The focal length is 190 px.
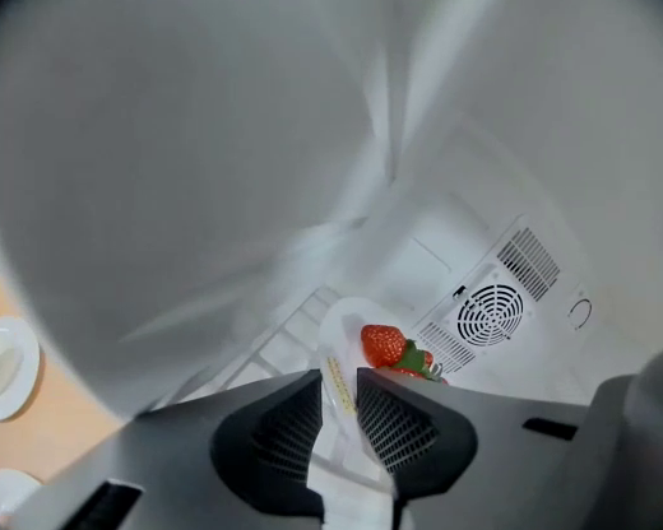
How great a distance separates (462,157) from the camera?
0.479ft

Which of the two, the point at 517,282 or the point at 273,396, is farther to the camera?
the point at 517,282

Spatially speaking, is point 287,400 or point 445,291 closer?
point 287,400

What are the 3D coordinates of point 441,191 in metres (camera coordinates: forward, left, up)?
(0.162, -0.103, 0.071)

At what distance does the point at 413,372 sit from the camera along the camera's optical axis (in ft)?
0.359

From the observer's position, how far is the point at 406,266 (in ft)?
0.634

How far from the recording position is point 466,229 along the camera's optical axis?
0.164 m

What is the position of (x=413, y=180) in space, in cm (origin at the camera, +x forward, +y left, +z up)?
(16.5, -7.6, 8.0)

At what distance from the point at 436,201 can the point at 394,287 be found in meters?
0.098

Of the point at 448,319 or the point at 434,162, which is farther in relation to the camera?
the point at 448,319

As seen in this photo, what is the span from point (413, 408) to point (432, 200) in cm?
17.3

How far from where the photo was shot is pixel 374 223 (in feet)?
0.619

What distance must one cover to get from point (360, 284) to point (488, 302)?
141 mm

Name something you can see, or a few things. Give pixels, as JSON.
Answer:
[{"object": "strawberry plate", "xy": [343, 324]}]

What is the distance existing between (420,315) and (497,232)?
0.121 metres

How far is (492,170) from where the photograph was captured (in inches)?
5.47

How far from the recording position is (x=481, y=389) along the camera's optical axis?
0.199 m

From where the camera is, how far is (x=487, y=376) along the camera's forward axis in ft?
0.631
